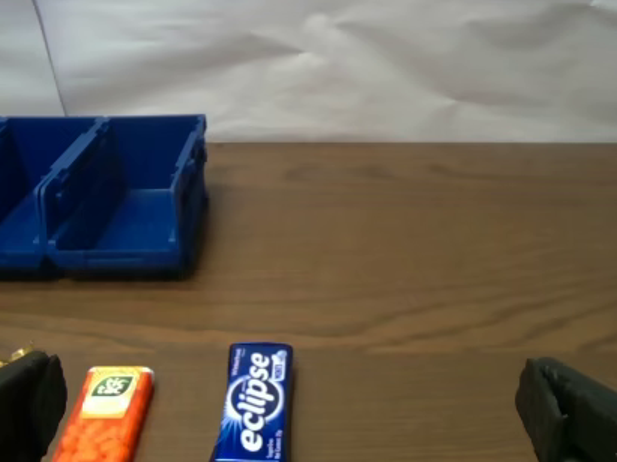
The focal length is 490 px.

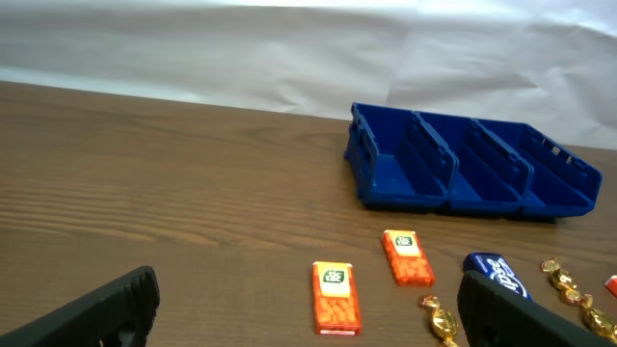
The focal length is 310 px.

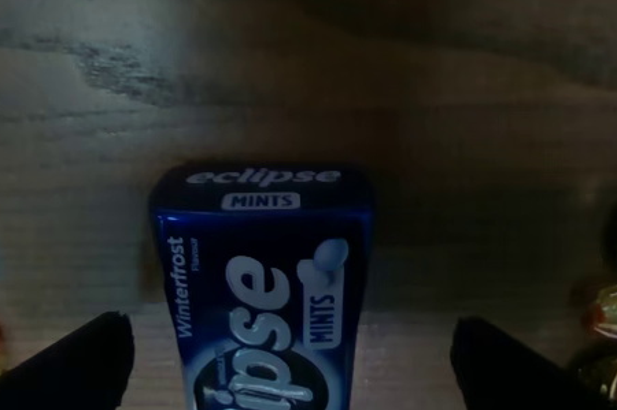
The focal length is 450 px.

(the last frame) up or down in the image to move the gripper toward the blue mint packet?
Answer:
Up
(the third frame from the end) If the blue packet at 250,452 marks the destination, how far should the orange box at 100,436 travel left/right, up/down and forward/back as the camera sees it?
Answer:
Right: 3.1in / down: 0.0in / back: 0.6in
